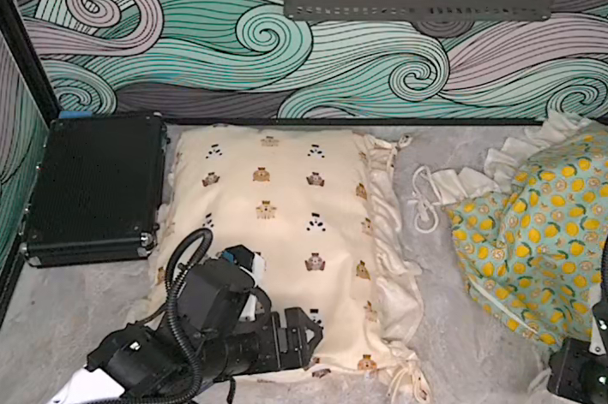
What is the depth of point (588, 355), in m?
0.689
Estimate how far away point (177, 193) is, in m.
1.004
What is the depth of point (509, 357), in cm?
92.4
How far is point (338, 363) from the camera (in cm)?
86.3
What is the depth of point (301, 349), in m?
0.693
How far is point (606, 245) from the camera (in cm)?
60.5
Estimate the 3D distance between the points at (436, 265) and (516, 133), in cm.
35.1
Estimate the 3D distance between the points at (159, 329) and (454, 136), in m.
0.775
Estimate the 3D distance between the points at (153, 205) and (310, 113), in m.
0.385
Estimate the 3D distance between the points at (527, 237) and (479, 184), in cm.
13.2
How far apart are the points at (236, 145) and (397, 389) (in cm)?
46.0
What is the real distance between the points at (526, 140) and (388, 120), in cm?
27.4
